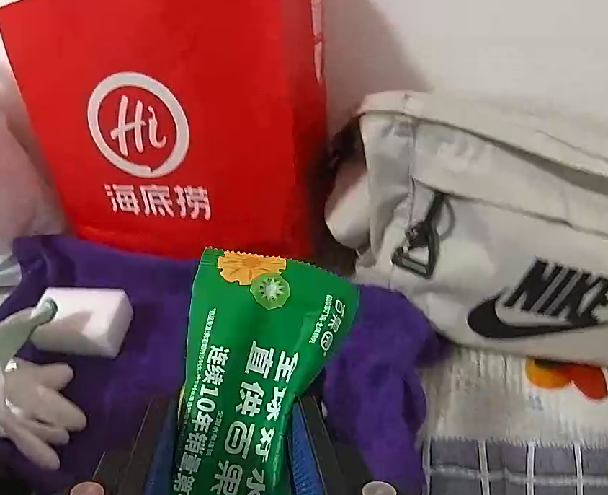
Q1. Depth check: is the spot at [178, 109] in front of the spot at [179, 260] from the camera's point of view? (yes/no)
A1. yes

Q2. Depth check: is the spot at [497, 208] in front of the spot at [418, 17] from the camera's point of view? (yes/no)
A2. yes

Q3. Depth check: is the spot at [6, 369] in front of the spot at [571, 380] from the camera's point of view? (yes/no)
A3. yes

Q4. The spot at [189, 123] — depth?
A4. approximately 11.4in

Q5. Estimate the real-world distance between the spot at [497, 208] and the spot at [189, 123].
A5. approximately 8.4in

